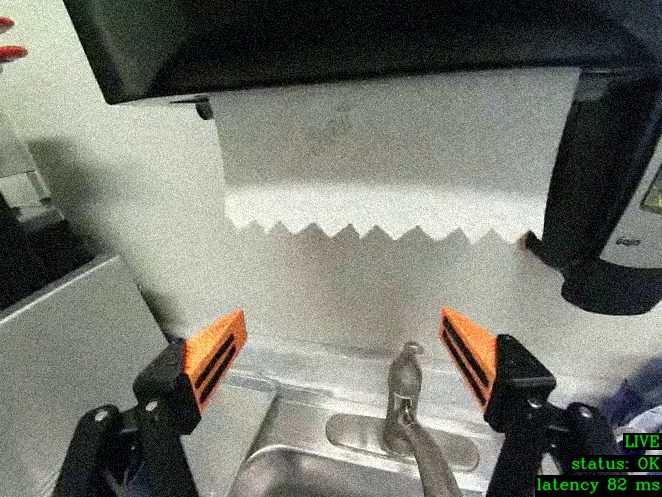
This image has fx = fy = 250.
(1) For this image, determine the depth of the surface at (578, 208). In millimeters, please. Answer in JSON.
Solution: {"result_mm": 241}
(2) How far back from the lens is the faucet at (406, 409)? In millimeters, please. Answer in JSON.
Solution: {"result_mm": 352}
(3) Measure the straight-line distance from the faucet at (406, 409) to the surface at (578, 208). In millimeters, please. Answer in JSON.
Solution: {"result_mm": 320}
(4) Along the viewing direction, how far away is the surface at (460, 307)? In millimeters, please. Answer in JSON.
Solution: {"result_mm": 403}
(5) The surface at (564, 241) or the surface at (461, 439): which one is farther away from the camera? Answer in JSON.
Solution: {"result": "surface at (461, 439)"}
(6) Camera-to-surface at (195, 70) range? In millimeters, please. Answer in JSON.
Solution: {"result_mm": 126}
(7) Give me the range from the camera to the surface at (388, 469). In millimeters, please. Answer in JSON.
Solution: {"result_mm": 405}
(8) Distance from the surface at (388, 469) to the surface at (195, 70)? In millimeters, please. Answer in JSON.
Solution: {"result_mm": 547}
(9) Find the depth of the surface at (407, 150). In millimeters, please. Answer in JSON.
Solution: {"result_mm": 144}
